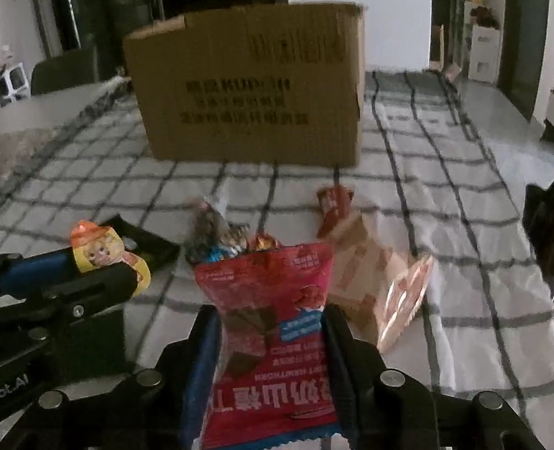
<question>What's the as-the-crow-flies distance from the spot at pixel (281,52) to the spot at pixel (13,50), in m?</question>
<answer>approximately 2.448 meters</answer>
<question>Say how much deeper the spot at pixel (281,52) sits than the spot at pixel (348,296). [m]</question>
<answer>approximately 0.071 meters</answer>
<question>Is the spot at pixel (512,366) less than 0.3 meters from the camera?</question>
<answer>yes</answer>
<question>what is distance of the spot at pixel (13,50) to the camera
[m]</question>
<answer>approximately 1.563 meters</answer>
